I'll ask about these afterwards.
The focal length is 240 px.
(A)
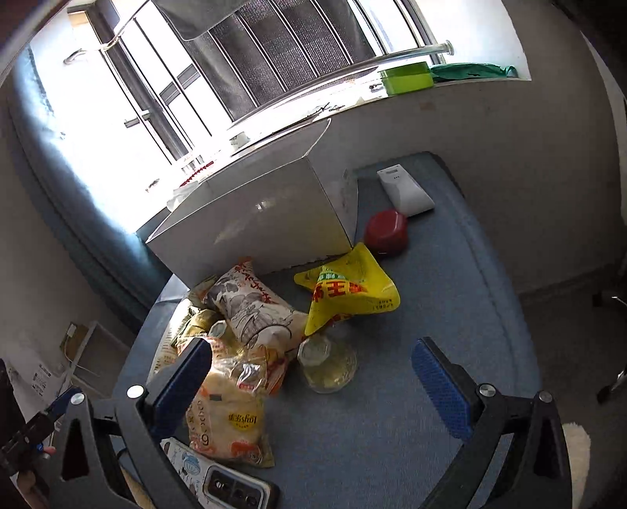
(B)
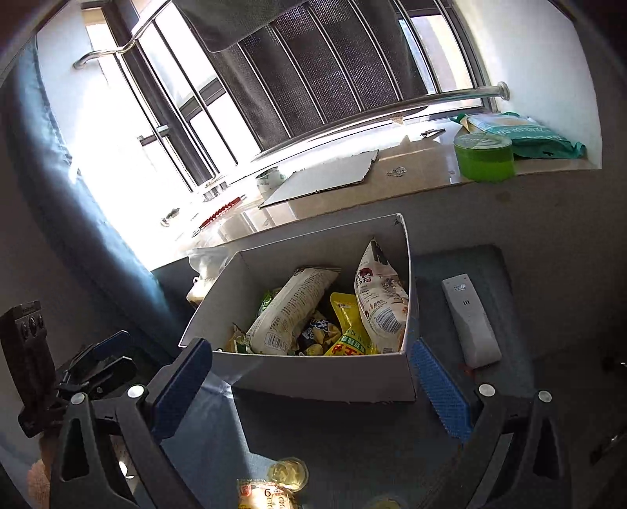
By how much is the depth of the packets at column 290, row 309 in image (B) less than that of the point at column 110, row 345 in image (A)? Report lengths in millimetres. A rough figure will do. 428 mm.
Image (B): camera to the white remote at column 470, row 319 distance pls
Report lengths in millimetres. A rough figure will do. Roughly 236 mm.
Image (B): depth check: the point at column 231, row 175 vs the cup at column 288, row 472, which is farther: The point at column 231, row 175.
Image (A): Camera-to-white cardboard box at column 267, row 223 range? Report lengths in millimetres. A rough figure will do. Roughly 256 mm.
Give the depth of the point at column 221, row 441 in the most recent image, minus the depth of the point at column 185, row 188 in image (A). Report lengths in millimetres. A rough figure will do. -225 mm.
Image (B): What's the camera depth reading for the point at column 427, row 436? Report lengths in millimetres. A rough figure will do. Roughly 185 mm.
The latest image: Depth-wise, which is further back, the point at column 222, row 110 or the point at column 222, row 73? The point at column 222, row 110.
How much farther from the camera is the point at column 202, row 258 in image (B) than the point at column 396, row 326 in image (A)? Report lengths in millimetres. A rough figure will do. 302 mm.
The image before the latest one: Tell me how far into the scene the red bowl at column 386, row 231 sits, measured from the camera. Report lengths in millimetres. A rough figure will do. Roughly 229 mm.
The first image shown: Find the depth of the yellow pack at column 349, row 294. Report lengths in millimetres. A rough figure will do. Roughly 165 mm.
